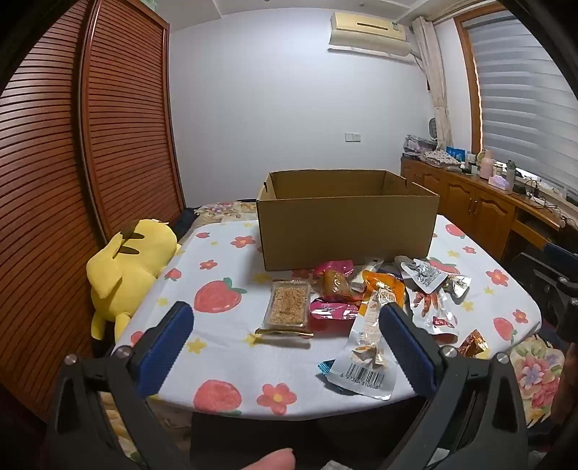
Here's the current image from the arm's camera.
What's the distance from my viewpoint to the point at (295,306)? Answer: 0.3 metres or so.
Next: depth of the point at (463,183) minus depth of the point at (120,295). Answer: It's 0.7 metres farther away.
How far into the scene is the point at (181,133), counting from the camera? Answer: About 2.0 metres.
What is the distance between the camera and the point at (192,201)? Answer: 2.3 metres or so.
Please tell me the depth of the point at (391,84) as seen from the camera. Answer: The camera is 1.8 metres from the point at (391,84).
